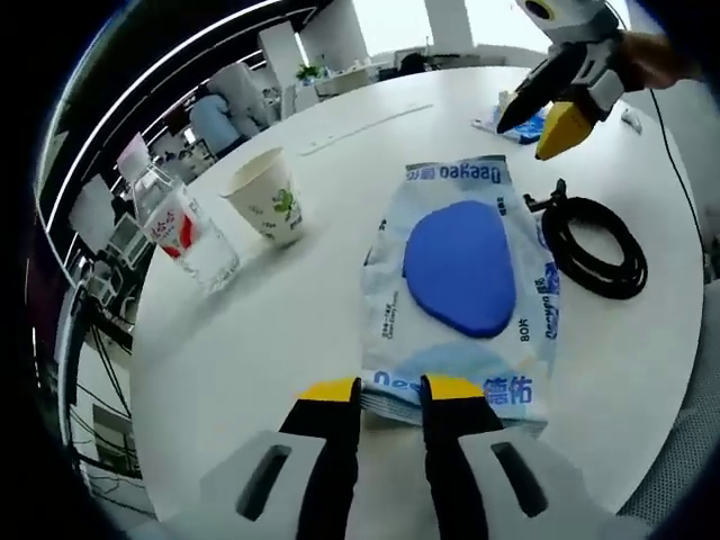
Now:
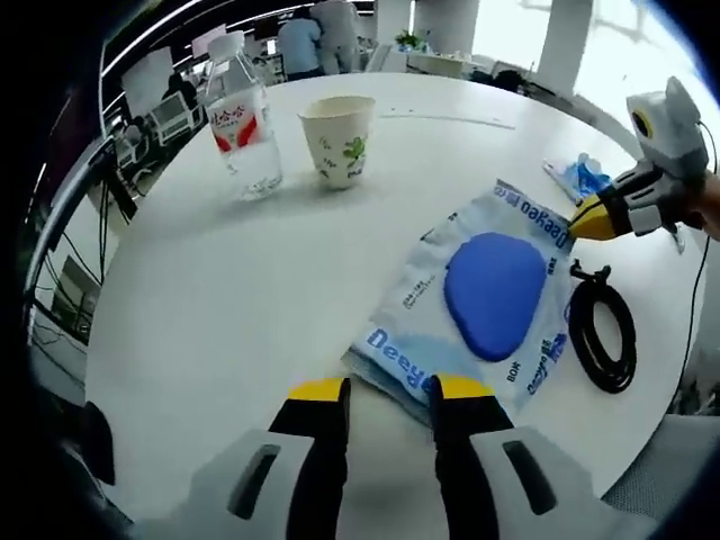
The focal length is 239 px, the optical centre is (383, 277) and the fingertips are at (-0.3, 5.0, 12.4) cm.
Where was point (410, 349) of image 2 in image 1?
[415, 373]
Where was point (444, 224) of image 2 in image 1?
[379, 236]
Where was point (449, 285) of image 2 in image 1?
[414, 291]
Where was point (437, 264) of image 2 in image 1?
[392, 280]
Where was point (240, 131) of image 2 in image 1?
[179, 233]
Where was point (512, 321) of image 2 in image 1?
[494, 283]
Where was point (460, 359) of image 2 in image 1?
[464, 352]
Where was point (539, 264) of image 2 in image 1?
[488, 213]
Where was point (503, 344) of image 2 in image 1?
[499, 311]
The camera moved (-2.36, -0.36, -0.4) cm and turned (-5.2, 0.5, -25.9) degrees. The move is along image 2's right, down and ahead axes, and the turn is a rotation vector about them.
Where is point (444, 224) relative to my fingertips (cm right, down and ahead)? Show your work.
Same point in image 1: (379, 236)
Lens distortion: too large to triangulate
Depth ≈ 18.2 cm
Right of the camera ≈ 4.9 cm
Down from the camera ≈ -4.2 cm
Offset = (right, down, depth) - fingertips = (4.9, -4.2, 18.2) - (-0.3, 5.0, 12.4) = (5.2, -9.2, 5.8) cm
Between the fingers? no
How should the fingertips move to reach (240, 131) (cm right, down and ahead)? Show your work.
Same point in image 1: (179, 233)
Lens distortion: too large to triangulate
Depth ≈ 14.6 cm
Right of the camera ≈ -12.1 cm
Down from the camera ≈ -12.3 cm
Offset = (right, down, depth) - fingertips = (-12.1, -12.3, 14.6) - (-0.3, 5.0, 12.4) = (-11.8, -17.3, 2.2) cm
Between the fingers? no
